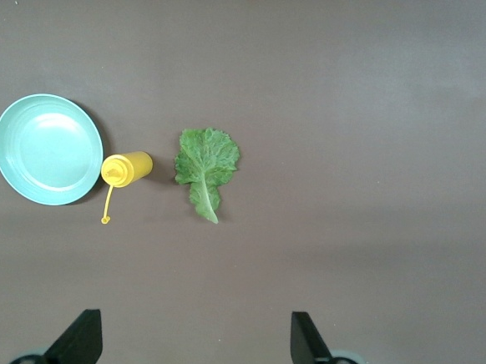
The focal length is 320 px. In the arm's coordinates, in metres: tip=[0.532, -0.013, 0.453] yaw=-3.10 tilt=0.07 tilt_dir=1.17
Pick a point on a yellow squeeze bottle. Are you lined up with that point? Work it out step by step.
Yellow squeeze bottle: pixel (123, 169)
Going straight down, the gripper lands at: (219, 190)
Offset right in the image: about -0.132 m
Offset up in the image: about 0.055 m
Image right, in the arm's axes = (cos(yaw), sin(yaw)) = (cos(-3.10), sin(-3.10)) = (-0.999, -0.042)
Image up, in the arm's axes = (-sin(yaw), cos(yaw)) = (0.042, -0.999)
Move = offset right * image right + offset up * image up = -0.132 * (-0.999, -0.042) + 0.055 * (0.042, -0.999) = (0.134, -0.049) m
New position = tip + move = (0.532, -0.013) + (0.134, -0.049) = (0.666, -0.062) m
Distance to move = sqrt(0.134^2 + (-0.049)^2) = 0.143 m
Lined up (within 0.02 m)? 0.143 >= 0.02, so no
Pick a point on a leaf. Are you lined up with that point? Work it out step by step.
Leaf: pixel (206, 159)
Going straight down, the gripper lands at: (219, 190)
Offset right in the image: about -0.022 m
Offset up in the image: about 0.061 m
Image right, in the arm's axes = (cos(yaw), sin(yaw)) = (cos(-3.10), sin(-3.10)) = (-0.999, -0.042)
Image up, in the arm's axes = (-sin(yaw), cos(yaw)) = (0.042, -0.999)
Move = offset right * image right + offset up * image up = -0.022 * (-0.999, -0.042) + 0.061 * (0.042, -0.999) = (0.025, -0.060) m
New position = tip + move = (0.532, -0.013) + (0.025, -0.060) = (0.557, -0.073) m
Distance to move = sqrt(0.025^2 + (-0.060)^2) = 0.065 m
Lined up (within 0.02 m)? 0.065 >= 0.02, so no
